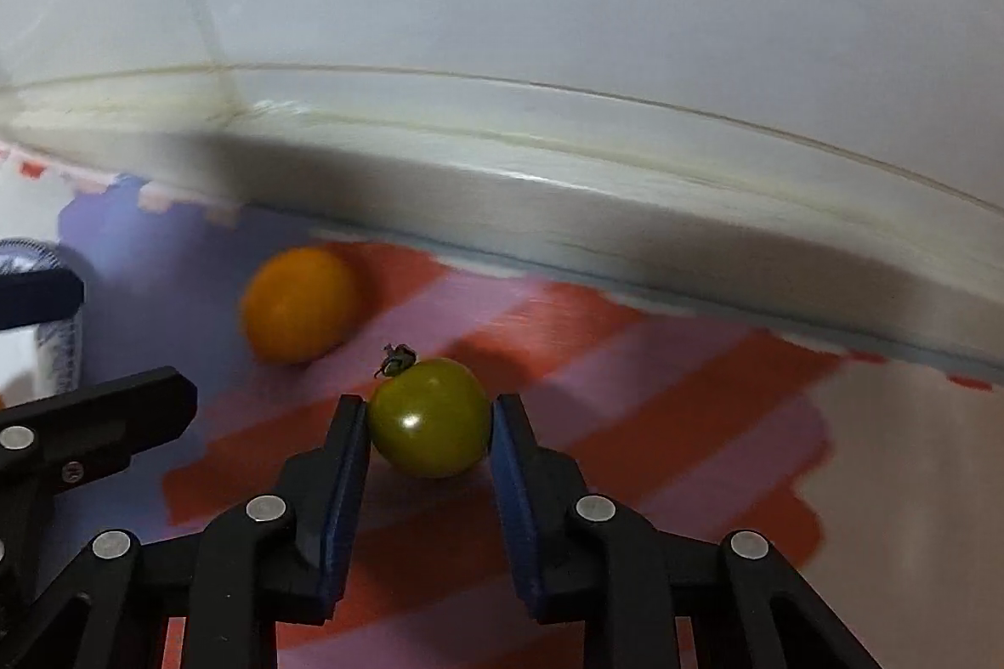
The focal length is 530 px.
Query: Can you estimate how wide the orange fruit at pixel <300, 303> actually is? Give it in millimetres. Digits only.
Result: 35
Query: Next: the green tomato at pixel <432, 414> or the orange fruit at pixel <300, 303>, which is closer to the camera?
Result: green tomato
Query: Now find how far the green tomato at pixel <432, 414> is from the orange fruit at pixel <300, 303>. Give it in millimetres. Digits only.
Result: 51
